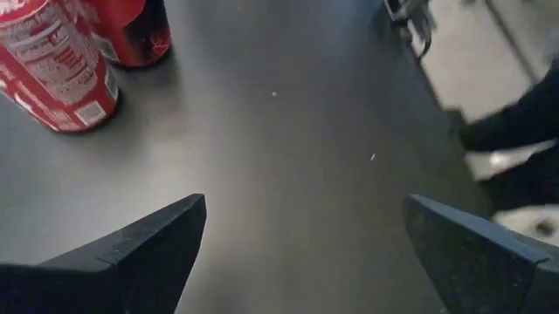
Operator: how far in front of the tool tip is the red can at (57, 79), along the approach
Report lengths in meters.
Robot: 0.080 meters.
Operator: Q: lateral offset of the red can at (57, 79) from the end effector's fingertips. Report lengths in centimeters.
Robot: Left: 14.7 centimeters.
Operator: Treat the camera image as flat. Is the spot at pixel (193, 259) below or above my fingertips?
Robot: Below.
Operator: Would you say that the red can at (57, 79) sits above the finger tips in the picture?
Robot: Yes.
